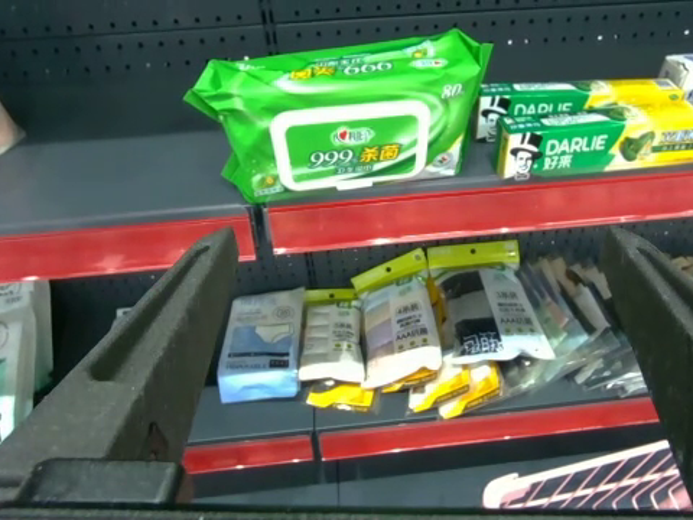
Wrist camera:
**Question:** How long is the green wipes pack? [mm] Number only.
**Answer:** 177

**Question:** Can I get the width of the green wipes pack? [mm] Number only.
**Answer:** 101

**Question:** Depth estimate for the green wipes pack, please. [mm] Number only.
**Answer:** 324

